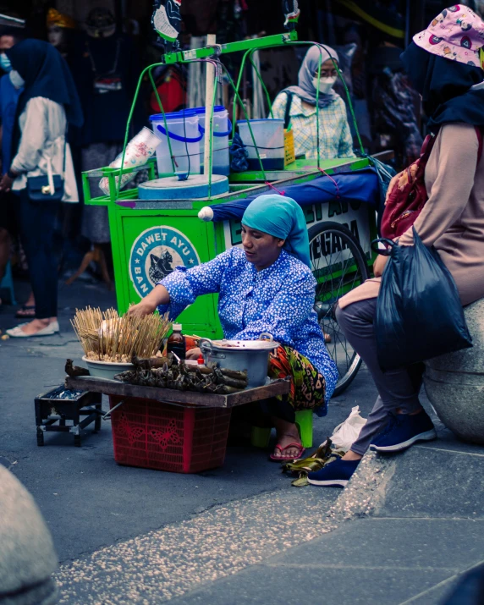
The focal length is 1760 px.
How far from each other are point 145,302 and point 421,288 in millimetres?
2327

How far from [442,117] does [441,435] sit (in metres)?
1.48

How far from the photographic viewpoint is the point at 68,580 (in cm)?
572

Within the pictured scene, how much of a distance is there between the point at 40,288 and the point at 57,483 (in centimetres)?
559

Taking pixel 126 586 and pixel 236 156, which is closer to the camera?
pixel 126 586

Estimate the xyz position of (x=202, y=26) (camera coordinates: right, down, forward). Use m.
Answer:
(-0.35, -2.45, 15.62)

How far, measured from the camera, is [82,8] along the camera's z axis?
16031mm

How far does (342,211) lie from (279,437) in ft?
9.29

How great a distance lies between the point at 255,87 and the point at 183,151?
515 centimetres

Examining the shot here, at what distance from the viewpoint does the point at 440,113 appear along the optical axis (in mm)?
6482

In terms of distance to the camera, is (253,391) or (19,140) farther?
(19,140)

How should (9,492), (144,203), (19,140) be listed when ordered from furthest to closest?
(19,140) → (144,203) → (9,492)

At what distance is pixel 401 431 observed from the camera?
6.93 metres

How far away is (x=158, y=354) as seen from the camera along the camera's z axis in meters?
8.07

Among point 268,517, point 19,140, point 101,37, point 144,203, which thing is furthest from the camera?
point 101,37

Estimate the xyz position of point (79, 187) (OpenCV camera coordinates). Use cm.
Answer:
(-163, -115, 1763)

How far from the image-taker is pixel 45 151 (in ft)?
41.8

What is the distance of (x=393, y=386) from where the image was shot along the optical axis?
7.03 metres

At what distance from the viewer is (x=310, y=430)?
859 cm

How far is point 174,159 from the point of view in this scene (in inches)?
420

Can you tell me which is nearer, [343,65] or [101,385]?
[101,385]

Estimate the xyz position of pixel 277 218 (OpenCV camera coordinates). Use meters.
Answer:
(0.16, -0.39, 8.16)

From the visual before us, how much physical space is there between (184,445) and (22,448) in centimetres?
122
